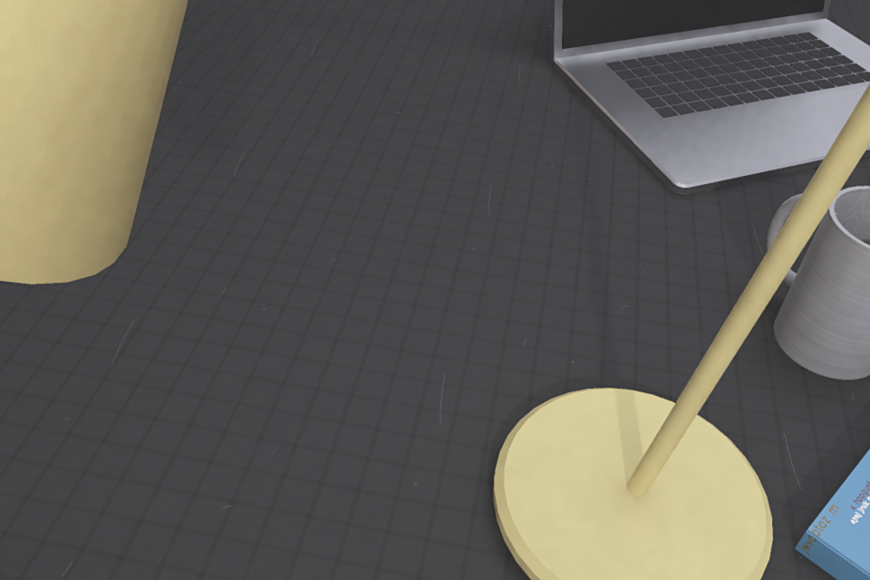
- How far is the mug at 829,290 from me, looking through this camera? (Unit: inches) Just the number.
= 20.8
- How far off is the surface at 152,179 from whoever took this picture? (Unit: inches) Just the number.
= 27.4
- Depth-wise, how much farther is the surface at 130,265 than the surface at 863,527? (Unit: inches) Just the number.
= 6.3
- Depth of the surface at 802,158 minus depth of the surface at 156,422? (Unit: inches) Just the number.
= 9.0
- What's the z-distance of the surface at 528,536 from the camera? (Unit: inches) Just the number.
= 17.5
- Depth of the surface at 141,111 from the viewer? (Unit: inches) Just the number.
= 7.4
